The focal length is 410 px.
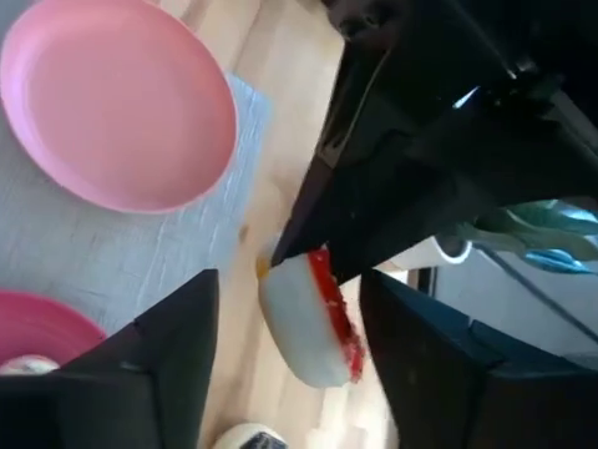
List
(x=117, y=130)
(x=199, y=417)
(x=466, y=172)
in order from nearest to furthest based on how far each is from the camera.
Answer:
(x=199, y=417) → (x=466, y=172) → (x=117, y=130)

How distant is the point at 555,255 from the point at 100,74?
17.72 inches

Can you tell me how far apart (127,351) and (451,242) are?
0.498 meters

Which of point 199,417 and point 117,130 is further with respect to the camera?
point 117,130

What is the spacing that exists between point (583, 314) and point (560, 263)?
10.722 ft

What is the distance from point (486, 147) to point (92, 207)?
0.302 metres

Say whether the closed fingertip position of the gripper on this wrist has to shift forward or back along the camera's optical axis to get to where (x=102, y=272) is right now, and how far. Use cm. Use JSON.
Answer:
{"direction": "forward", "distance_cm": 20.1}

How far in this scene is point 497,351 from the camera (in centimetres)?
6.8

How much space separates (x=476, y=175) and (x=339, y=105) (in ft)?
0.129

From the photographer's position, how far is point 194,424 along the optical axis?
79 millimetres

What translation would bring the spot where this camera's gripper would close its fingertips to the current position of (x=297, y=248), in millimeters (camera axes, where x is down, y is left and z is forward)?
(-12, 1, 3)

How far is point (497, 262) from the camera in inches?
96.21

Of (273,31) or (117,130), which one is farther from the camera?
(273,31)

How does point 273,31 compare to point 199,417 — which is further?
point 273,31

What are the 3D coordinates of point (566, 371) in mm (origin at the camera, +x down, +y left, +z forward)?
(21, -39, 63)

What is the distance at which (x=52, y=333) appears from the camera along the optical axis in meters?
0.269

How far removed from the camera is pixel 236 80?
0.441 metres

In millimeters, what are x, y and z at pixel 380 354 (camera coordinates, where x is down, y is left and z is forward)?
(30, -19, 97)

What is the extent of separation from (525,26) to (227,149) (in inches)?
12.40

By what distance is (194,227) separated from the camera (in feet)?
1.221

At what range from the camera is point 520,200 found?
4.14 inches

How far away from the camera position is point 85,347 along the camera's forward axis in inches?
10.90

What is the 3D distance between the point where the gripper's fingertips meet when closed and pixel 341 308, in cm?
1.2

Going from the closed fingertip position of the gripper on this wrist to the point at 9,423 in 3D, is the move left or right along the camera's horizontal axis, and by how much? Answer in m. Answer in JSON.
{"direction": "left", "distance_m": 0.024}

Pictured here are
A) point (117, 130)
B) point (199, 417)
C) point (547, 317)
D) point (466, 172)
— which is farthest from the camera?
point (547, 317)

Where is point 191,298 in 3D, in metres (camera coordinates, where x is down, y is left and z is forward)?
(0.016, 0.023, 0.083)

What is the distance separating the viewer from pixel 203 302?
8.2 centimetres
